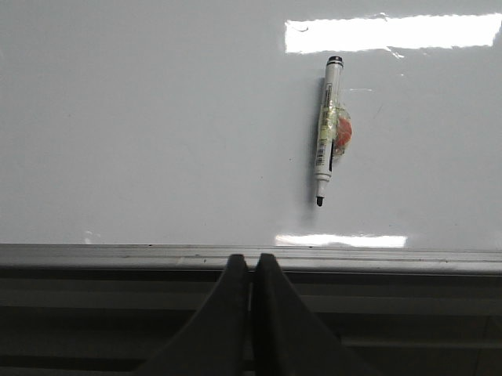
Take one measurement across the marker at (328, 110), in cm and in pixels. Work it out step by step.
Real size ≈ 13.3 cm
Edge pixels: (319, 206), (334, 56)
Apparent size = √((334 − 319)² + (206 − 56)²) = 151 px
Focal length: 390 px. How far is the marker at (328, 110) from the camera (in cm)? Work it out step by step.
Distance from the camera = focal length × real size / apparent size = 390 × 13.3 / 151 = 34.4 cm
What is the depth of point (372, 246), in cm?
33.0
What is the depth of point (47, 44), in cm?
37.3
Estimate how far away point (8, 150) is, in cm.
34.9
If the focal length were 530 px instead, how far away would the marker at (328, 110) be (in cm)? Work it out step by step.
Distance from the camera = focal length × real size / apparent size = 530 × 13.3 / 151 = 46.7 cm
